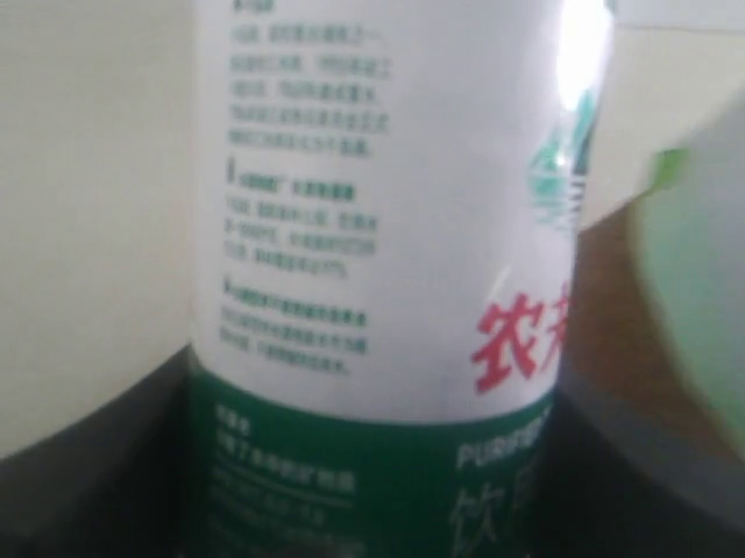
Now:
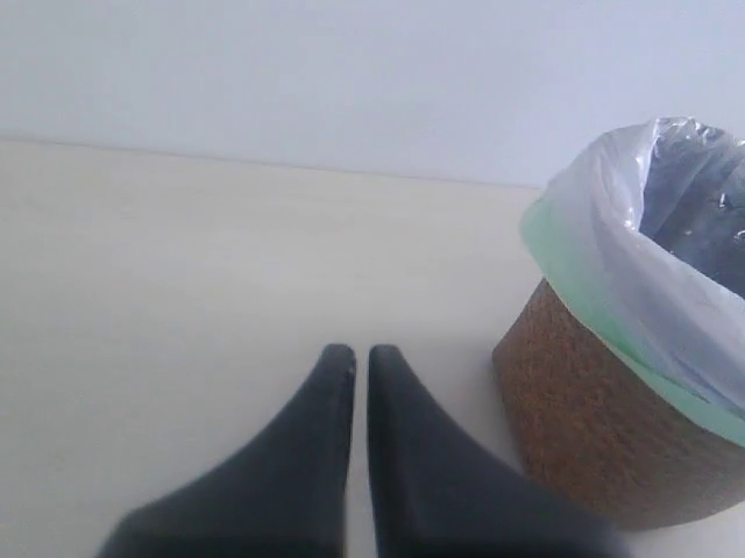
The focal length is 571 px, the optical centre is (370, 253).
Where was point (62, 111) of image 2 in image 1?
out of view
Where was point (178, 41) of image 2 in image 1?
out of view
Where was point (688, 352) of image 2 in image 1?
out of view
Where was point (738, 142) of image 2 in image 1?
out of view
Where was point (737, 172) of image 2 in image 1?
out of view
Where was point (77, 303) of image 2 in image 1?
out of view
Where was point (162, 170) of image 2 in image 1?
[23, 52]
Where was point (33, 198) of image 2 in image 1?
out of view
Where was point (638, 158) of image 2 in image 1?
out of view
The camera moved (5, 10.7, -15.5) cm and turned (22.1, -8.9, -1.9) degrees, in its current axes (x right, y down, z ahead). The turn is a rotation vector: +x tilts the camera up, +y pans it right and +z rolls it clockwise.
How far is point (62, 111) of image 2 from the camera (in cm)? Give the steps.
In image 1: out of view, so can't triangulate
Estimated depth ≈ 55.1 cm
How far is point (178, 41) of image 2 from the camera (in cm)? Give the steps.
In image 1: out of view, so can't triangulate
Estimated depth ≈ 51.8 cm
